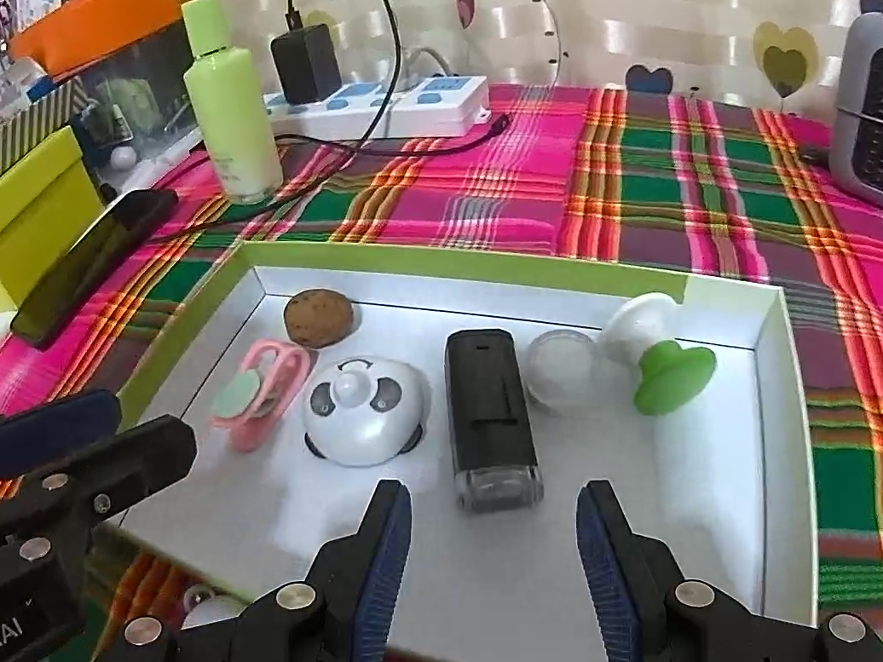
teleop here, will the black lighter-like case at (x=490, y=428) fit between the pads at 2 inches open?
yes
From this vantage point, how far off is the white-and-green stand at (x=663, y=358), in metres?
0.169 metres
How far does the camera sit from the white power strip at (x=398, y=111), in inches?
14.1 inches
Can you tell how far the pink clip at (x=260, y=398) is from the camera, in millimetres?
184 millimetres
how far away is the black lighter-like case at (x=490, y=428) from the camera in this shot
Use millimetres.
164 millimetres
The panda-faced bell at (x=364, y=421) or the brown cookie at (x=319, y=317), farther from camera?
the brown cookie
